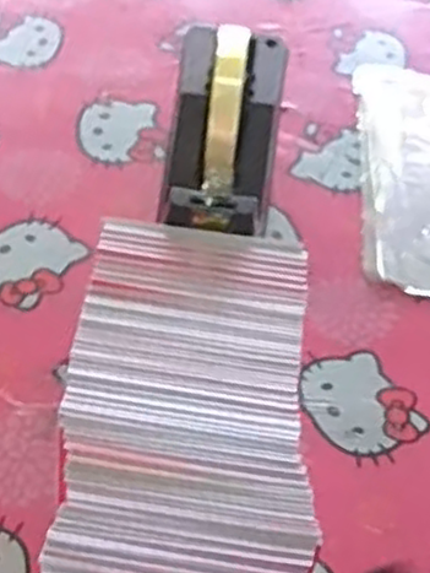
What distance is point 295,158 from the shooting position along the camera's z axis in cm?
71.4

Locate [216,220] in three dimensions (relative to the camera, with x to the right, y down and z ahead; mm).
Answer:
(0, -40, 540)

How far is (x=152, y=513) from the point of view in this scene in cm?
41.6

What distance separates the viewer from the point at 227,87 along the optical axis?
0.57 metres

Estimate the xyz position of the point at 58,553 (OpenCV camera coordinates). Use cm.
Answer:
(-7.7, 13.1, 39.3)

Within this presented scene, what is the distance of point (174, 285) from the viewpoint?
0.52 m

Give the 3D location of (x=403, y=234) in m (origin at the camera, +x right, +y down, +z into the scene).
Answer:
(0.146, -0.038, 0.664)

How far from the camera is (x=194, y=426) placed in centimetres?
45.2

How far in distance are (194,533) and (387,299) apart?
0.28 metres

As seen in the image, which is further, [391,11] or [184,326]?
[391,11]

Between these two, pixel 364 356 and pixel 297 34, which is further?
pixel 297 34

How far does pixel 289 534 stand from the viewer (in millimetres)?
414

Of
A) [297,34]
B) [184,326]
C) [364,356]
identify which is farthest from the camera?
[297,34]

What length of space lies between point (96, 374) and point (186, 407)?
55 mm

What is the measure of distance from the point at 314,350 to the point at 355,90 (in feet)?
0.97

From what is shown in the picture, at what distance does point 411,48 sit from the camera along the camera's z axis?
0.83 m

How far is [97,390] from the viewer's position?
45.8 cm

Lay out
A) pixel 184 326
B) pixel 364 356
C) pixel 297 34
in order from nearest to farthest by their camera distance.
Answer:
pixel 184 326, pixel 364 356, pixel 297 34

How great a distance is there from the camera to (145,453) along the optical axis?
1.435 feet

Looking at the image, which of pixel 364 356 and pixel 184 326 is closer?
pixel 184 326

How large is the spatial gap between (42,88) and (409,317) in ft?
1.22

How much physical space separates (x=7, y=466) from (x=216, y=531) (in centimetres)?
15.9

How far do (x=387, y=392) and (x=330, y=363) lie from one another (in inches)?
1.71
